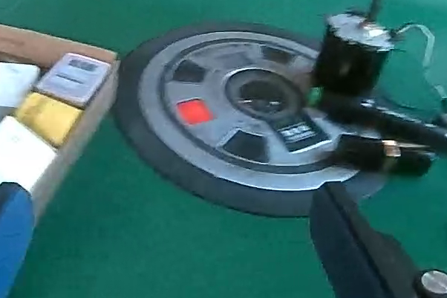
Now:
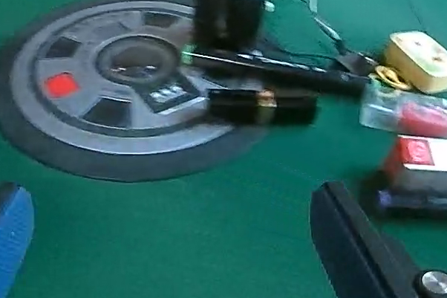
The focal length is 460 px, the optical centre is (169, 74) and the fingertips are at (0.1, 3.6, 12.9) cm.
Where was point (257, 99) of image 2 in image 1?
[383, 148]
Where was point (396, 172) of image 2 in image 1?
out of view
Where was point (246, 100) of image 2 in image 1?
[375, 149]
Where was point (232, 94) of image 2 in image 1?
[362, 141]
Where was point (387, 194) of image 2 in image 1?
out of view
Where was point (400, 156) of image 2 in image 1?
out of view
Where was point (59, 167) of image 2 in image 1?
[201, 195]
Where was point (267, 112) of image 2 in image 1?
[391, 162]
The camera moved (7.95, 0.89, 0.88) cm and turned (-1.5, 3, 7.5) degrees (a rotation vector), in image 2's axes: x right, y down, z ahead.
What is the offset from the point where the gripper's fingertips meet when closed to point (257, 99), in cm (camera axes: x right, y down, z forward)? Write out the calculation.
In image 1: (383, 148)
Lens distortion: too large to triangulate
Estimated depth ≈ 28.6 cm
Right of the camera = (x - centre x) · depth / focal length = (257 - 169) · 28.6 / 460 = 5.5 cm
Down from the camera = (y - centre y) · depth / focal length = (99 - 74) · 28.6 / 460 = 1.6 cm
Offset = (right, down, depth) - fingertips = (5.5, 1.6, 28.6) - (0.1, 3.6, 12.9) = (5.4, -2.0, 15.7) cm
Between the fingers? no
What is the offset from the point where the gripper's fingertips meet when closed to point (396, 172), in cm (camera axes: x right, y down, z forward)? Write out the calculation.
In image 1: out of view, so can't triangulate
Estimated depth ≈ 22.8 cm
Right of the camera ≈ 12.5 cm
Down from the camera ≈ 5.4 cm
Offset = (right, down, depth) - fingertips = (12.5, 5.4, 22.8) - (0.1, 3.6, 12.9) = (12.4, 1.8, 9.9) cm
Between the fingers? no
